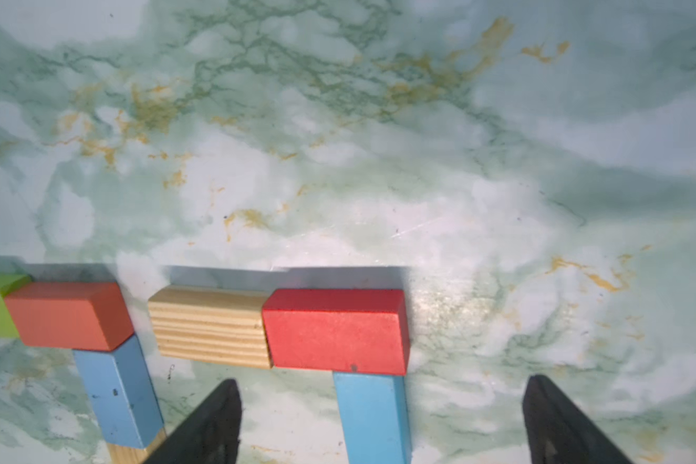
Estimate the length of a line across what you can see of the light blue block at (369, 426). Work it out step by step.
Actual size ~ 3.0 cm
Endpoints: (343, 429), (408, 423)
Size in the image = sqrt((408 - 343)**2 + (429 - 423)**2) = 65 px
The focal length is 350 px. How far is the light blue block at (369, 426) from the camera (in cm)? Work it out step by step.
Depth = focal length * actual size / size in the image = 350 * 3.0 / 65 = 16.2 cm
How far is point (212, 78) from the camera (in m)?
0.14
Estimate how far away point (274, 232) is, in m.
0.15
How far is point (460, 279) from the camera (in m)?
0.14
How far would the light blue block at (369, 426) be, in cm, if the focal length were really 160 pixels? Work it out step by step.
Depth = focal length * actual size / size in the image = 160 * 3.0 / 65 = 7.4 cm
